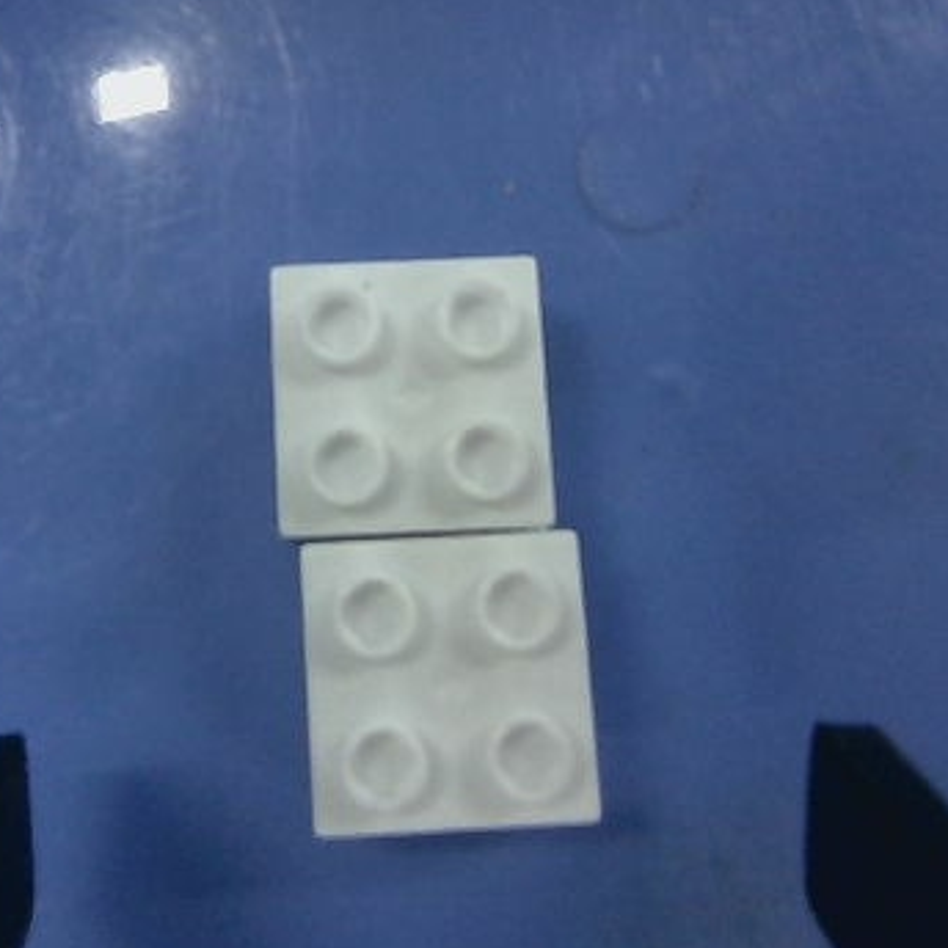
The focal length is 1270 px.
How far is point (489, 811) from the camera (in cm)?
13.8
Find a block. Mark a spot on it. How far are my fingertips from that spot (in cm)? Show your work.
Where the fingertips would meet: at (414, 768), depth ≈ 16.0 cm
Block: at (450, 698), depth ≈ 14.0 cm
Forward = object depth − fingertip depth = 14.0 − 16.0 = -2.0 cm
Right of the fingertips ≈ 0.3 cm
Down from the fingertips ≈ -1.5 cm
Straight-line distance = √(forward² + right² + down²) = √((-2.0)² + 0.3² + (-1.5)²) = 2.5 cm
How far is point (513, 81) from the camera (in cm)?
17.4
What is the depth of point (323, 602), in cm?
14.2
